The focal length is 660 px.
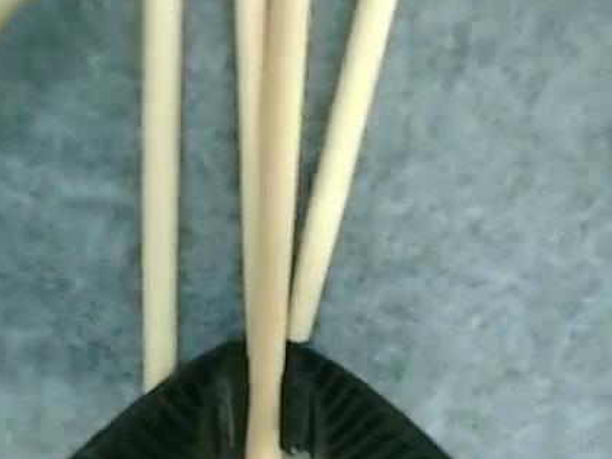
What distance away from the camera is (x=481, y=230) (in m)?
0.12

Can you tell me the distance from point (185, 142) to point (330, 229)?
3.1cm

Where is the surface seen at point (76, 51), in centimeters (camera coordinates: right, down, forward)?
(-3.9, -3.1, 11.5)

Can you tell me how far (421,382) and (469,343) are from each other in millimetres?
13

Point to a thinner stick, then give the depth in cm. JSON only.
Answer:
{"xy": [251, 69], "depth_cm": 11.4}

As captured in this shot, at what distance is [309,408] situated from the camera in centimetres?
10.9

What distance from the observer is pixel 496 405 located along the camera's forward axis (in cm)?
13.2

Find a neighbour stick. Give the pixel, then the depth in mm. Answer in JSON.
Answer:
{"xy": [356, 112], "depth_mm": 116}

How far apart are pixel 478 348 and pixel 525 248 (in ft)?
0.07

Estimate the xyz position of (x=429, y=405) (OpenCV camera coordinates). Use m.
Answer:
(0.025, 0.036, 0.133)

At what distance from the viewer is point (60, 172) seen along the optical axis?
12.0cm

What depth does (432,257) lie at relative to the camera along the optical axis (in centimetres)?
12.5

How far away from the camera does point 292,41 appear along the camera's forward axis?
11.3 centimetres

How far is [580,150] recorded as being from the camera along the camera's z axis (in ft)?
0.39

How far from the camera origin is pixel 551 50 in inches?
4.54

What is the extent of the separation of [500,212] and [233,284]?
5.2 cm
